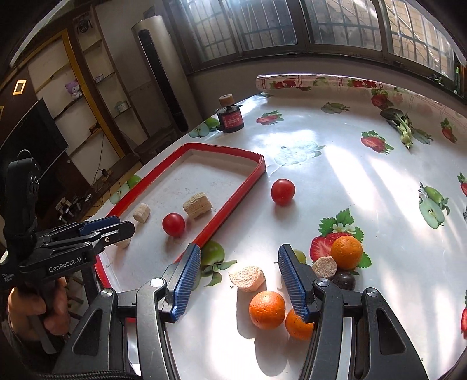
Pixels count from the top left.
If this photo were rotated 180 degrees, which side of the chunk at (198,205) would the red tomato at (282,190) be on: right or left? -> left
If the chunk got shoved toward the red tomato at (282,190), would it move to the right from the camera's view? -> yes
